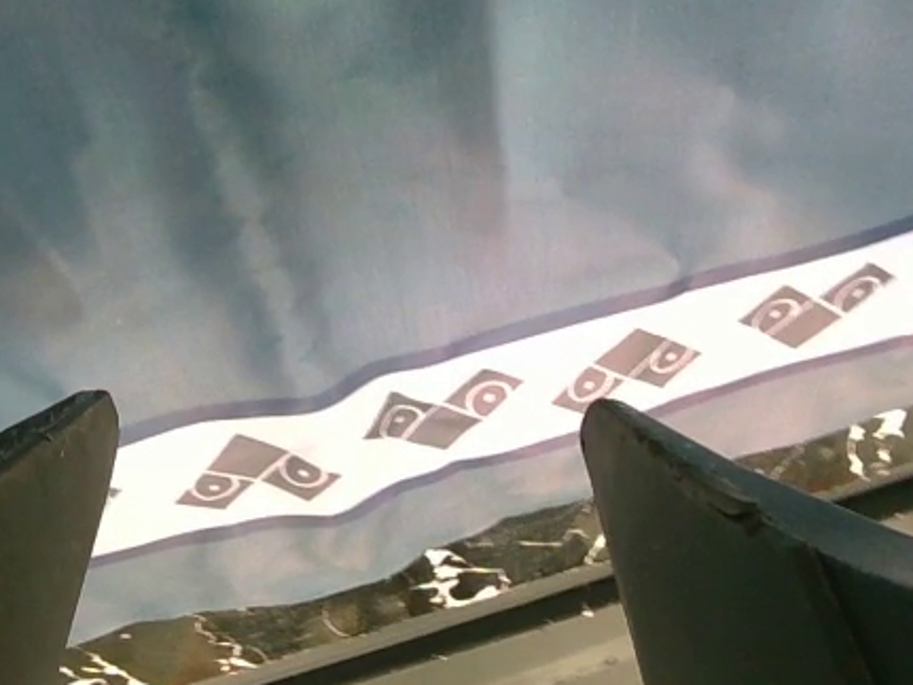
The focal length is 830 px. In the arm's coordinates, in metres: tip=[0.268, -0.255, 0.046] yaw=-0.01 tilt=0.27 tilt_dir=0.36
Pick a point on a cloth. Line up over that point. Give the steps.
Cloth: pixel (314, 111)
Spot straight below the gripper: (309, 291)
Offset right in the image ≈ 0.002 m
Offset up in the image ≈ 0.043 m
Image right, in the arm's axes = (cos(yaw), sin(yaw)) = (cos(-0.01), sin(-0.01)) = (1.000, -0.010)
Image up, in the arm's axes = (-sin(yaw), cos(yaw)) = (0.010, 1.000)
Move = offset right × image right + offset up × image up = 0.002 × (1.000, -0.010) + 0.043 × (0.010, 1.000) = (0.002, 0.043) m
Target = tip + move = (0.268, -0.255) + (0.002, 0.043) = (0.270, -0.212) m
Length of the move = √(0.002² + 0.043²) = 0.043 m
Lined up before the move (within 0.02 m)? 0.043 ≥ 0.02, so no
